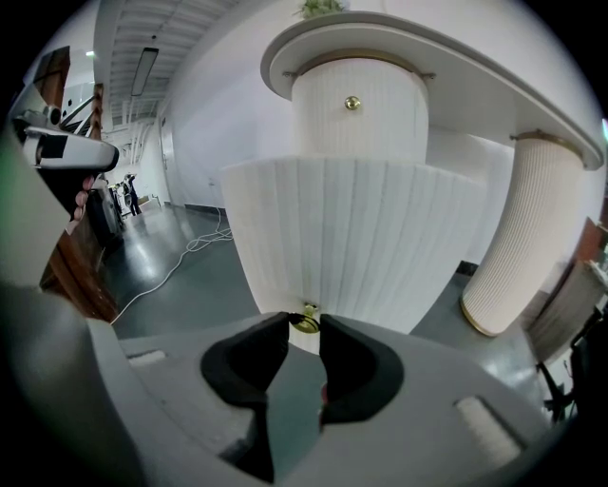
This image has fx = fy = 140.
<question>Distance, the point at (x=213, y=125) to the point at (x=291, y=351)?
[a] 356.6 centimeters
[b] 186.5 centimeters
[c] 97.6 centimeters
[d] 51.0 centimeters</question>
<answer>b</answer>
<question>i need the depth for the point at (x=195, y=172)
[a] 91.5 centimeters
[b] 149.2 centimeters
[c] 56.1 centimeters
[d] 34.4 centimeters</question>
<answer>b</answer>
<question>Depth ordering question: the point at (x=213, y=236) in front of the point at (x=291, y=351) relative to the camera?
[a] Yes
[b] No</question>
<answer>b</answer>
<question>Can you tell how far the point at (x=213, y=125) is from the camera?
[a] 215.6 centimeters
[b] 23.3 centimeters
[c] 48.9 centimeters
[d] 102.7 centimeters</question>
<answer>d</answer>
<question>What depth does the camera see the point at (x=192, y=216) at?
[a] 520.4 centimeters
[b] 89.5 centimeters
[c] 161.0 centimeters
[d] 289.4 centimeters</question>
<answer>c</answer>
<question>Let me know the depth of the point at (x=205, y=228).
[a] 124.8 centimeters
[b] 413.2 centimeters
[c] 277.3 centimeters
[d] 186.0 centimeters</question>
<answer>a</answer>
